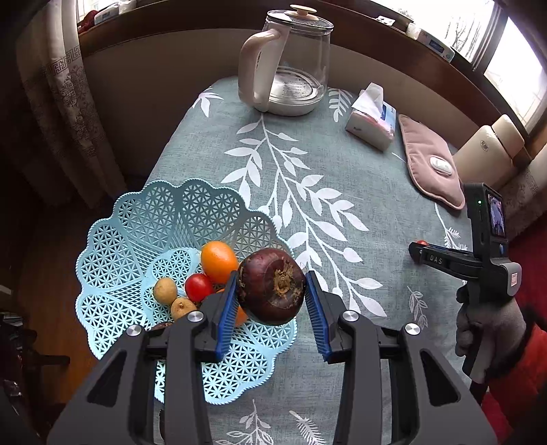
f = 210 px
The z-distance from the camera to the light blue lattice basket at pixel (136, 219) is 19.1 cm.
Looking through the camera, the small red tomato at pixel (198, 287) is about 18.6 cm away.
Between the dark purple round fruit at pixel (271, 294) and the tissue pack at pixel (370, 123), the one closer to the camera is the dark purple round fruit.
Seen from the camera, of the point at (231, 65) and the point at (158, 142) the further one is the point at (158, 142).
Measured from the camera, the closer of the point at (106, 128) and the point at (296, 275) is the point at (296, 275).
